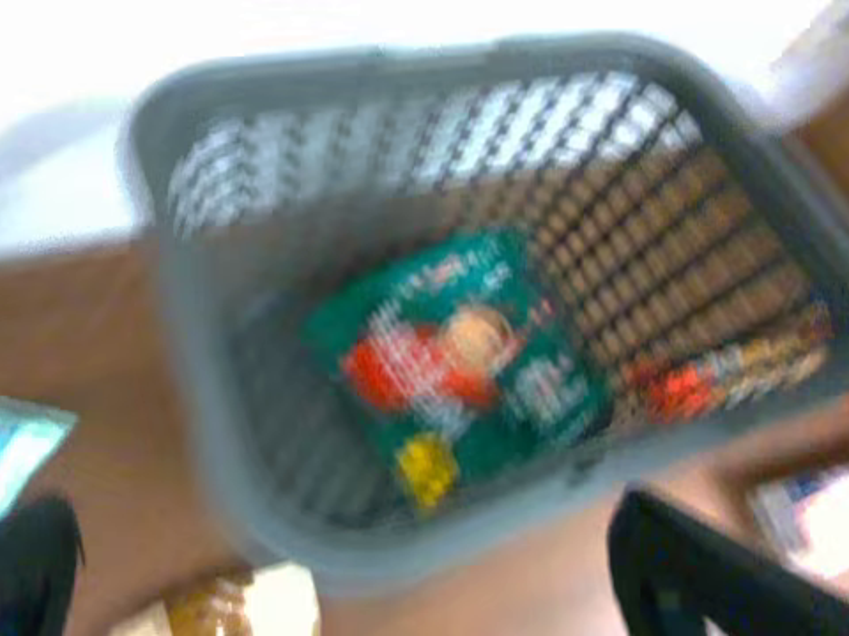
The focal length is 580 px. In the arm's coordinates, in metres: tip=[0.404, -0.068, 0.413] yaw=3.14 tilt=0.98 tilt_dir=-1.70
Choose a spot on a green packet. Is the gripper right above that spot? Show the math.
Green packet: pixel (437, 336)
Spot straight below the gripper: (263, 615)
Gap right in the image ≈ 0.139 m
Gap up in the image ≈ 0.231 m
Image right, in the arm's axes = (cos(yaw), sin(yaw)) = (cos(3.14), sin(3.14)) = (-1.000, 0.002)
Image up, in the arm's axes = (-sin(yaw), cos(yaw)) = (-0.002, -1.000)
Move = gap right × image right + gap up × image up = 0.139 × (-1.000, 0.002) + 0.231 × (-0.002, -1.000) = (-0.139, -0.231) m
New position = tip + move = (0.404, -0.068) + (-0.139, -0.231) = (0.265, -0.299) m
Distance to move = √((-0.139)² + (-0.231)²) = 0.270 m
Lined up (within 0.02 m)? 0.270 ≥ 0.02, so no
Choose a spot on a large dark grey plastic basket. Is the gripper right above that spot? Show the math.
Large dark grey plastic basket: pixel (315, 161)
Spot straight below the gripper: (263, 615)
Gap right in the image ≈ 0.007 m
Gap up in the image ≈ 0.286 m
Image right, in the arm's axes = (cos(yaw), sin(yaw)) = (cos(3.14), sin(3.14)) = (-1.000, 0.002)
Image up, in the arm's axes = (-sin(yaw), cos(yaw)) = (-0.002, -1.000)
Move = gap right × image right + gap up × image up = 0.007 × (-1.000, 0.002) + 0.286 × (-0.002, -1.000) = (-0.008, -0.286) m
New position = tip + move = (0.404, -0.068) + (-0.008, -0.286) = (0.396, -0.354) m
Distance to move = √((-0.008)² + (-0.286)²) = 0.286 m
Lined up (within 0.02 m)? 0.286 ≥ 0.02, so no
